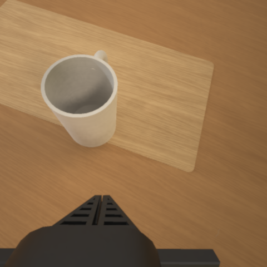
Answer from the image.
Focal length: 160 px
Question: What's the camera depth reading for the mug at pixel (82,95), in centimetres?
Answer: 20.4

Question: For this image, determine the depth of the point at (133,56). I need it in centimetres.
Answer: 27.5

Question: Tell me the distance from the camera to the point at (132,199). I need it in centimetres.
Answer: 19.8

Question: What's the distance from my viewpoint to the point at (169,168), in centimetres?
Answer: 21.7

Question: What's the distance to the point at (237,121) from the camera position, in centimetres?
Answer: 25.6

Question: How do the point at (51,213) and the point at (229,82) compare, which is closer to the camera?
Answer: point at (51,213)

